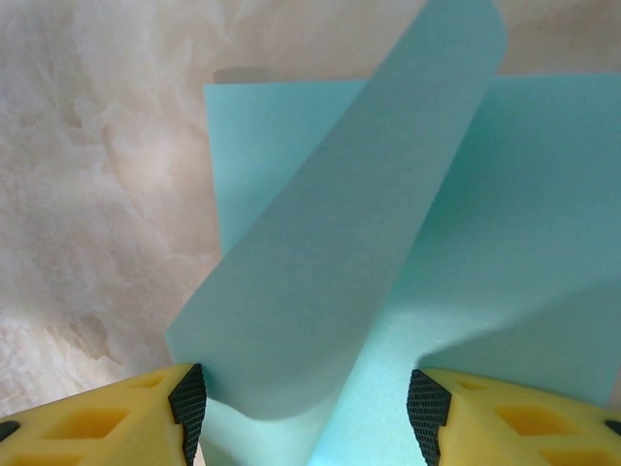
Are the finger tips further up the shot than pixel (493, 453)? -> Yes.
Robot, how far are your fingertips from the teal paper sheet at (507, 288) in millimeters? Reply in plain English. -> 49 millimeters.
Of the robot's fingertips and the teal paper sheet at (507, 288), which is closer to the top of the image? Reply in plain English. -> The teal paper sheet at (507, 288) is nearer the top of the image than the robot's fingertips.
